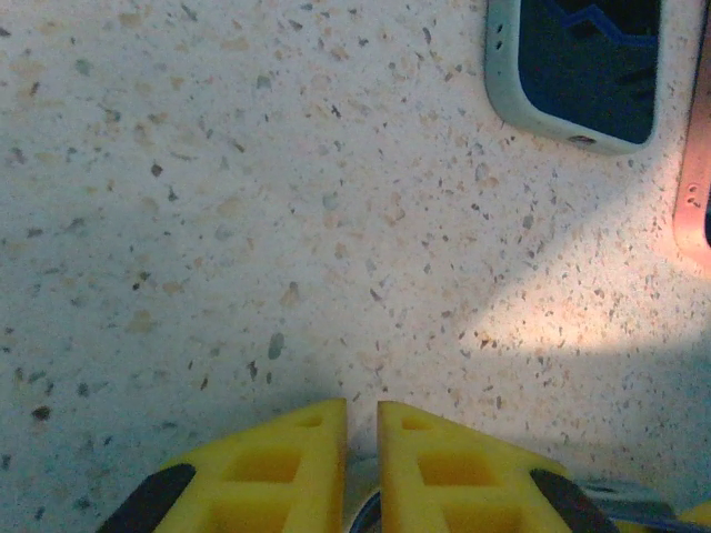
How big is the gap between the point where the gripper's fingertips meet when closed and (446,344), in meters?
0.034

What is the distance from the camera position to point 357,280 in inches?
3.97

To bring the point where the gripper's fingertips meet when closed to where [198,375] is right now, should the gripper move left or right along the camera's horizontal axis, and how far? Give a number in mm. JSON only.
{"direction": "left", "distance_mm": 32}

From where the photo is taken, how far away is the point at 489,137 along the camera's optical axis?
122 mm

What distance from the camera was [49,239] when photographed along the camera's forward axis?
0.071 meters

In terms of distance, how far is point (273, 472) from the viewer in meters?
0.071

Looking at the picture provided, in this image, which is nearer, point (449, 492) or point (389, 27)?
point (449, 492)

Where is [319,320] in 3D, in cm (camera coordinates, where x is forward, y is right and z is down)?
(9.6, -0.8, 1.2)

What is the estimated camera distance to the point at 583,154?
0.475 feet

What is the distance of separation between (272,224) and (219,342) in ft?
0.086

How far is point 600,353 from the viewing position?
150mm

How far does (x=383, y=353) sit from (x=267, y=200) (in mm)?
45

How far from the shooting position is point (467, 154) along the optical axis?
0.387ft

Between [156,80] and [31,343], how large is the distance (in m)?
0.051

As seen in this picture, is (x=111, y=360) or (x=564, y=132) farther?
(x=564, y=132)

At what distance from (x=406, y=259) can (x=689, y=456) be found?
17.3 cm

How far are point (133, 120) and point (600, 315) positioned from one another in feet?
0.497

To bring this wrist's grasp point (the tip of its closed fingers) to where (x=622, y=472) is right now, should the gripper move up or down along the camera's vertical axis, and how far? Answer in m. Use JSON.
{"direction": "down", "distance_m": 0.042}

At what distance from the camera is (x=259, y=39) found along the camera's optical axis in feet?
0.291

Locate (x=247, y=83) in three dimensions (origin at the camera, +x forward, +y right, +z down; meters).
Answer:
(0.088, -0.022, -0.037)

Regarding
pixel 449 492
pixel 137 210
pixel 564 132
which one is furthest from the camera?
pixel 564 132

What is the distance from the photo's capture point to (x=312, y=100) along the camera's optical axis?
0.095 meters

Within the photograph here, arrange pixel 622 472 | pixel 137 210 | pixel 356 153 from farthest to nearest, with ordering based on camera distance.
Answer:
1. pixel 622 472
2. pixel 356 153
3. pixel 137 210

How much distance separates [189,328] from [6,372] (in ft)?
0.093

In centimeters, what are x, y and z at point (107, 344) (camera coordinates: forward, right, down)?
(7.5, -4.4, 1.4)

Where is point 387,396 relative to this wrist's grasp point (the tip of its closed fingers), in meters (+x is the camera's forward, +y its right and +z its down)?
(0.012, 0.006, -0.002)

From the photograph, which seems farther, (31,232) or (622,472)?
(622,472)
